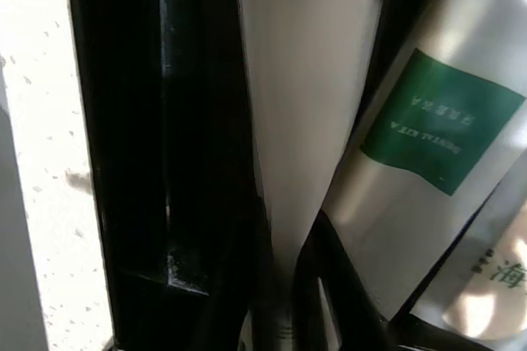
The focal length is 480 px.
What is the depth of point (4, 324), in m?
1.193
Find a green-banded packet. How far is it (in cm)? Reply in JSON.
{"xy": [441, 123], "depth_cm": 11.5}
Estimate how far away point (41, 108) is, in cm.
17.9
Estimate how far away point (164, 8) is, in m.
0.134
